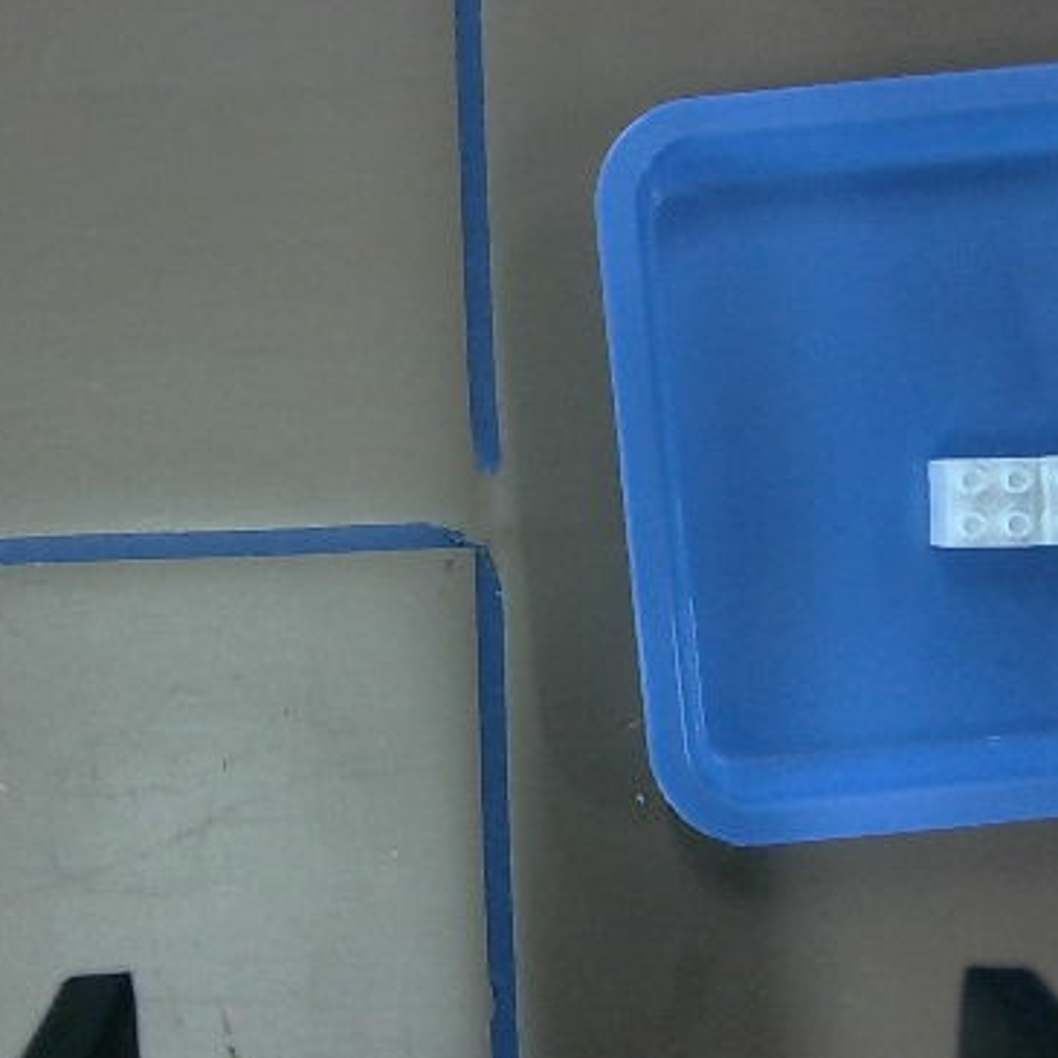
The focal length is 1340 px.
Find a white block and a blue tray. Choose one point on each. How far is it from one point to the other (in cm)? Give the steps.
White block: pixel (1018, 500), depth ~ 48.6 cm
Blue tray: pixel (871, 279), depth ~ 50.6 cm
Gap in the image plane ~ 9.5 cm
Depth gap = 50.6 - 48.6 = 2.0 cm
Straight-line distance = sqrt(gap in the image plane**2 + depth gap**2) = sqrt(9.5**2 + 2.0**2) = 9.7 cm
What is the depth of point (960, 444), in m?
0.506
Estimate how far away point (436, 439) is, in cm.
51.0
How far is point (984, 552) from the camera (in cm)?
50.6
